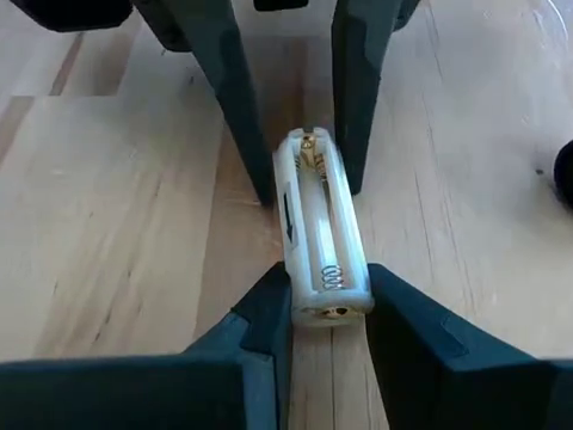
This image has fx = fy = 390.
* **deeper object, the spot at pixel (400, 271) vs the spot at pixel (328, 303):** spot at pixel (400, 271)
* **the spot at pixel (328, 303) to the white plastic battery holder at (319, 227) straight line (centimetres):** 2.1
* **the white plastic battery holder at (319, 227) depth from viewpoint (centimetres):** 10.1
